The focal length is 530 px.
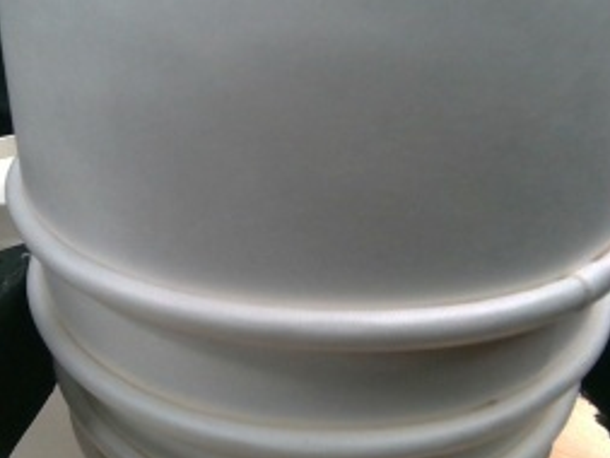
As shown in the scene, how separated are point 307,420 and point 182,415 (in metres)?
0.013

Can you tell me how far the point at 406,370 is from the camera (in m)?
0.050

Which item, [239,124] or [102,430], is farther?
[102,430]

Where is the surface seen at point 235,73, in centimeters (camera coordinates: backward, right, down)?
(-3.9, -0.5, -1.2)

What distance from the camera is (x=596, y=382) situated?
3.20 inches

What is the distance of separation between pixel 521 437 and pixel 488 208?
0.107 ft

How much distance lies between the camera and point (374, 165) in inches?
1.64

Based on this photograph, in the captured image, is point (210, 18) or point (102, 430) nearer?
point (210, 18)

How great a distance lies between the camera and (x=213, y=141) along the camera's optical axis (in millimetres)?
41

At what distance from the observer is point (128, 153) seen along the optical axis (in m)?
0.044

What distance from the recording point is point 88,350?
5.8cm

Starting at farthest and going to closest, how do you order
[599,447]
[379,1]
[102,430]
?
[599,447] → [102,430] → [379,1]

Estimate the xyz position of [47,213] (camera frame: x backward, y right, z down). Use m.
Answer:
(-0.053, -0.027, -0.002)

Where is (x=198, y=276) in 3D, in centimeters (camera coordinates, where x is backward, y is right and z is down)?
(-4.7, -1.0, 0.4)

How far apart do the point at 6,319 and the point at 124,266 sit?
3.1 centimetres

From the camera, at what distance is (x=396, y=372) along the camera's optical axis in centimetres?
5.0

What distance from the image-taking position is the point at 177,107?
41 millimetres

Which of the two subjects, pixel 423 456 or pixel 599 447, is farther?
pixel 599 447

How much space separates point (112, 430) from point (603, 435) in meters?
0.396

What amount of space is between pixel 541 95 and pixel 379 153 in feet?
0.045

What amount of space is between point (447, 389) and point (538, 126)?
0.084 feet

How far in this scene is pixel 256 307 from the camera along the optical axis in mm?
46

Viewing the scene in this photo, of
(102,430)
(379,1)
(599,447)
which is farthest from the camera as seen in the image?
(599,447)
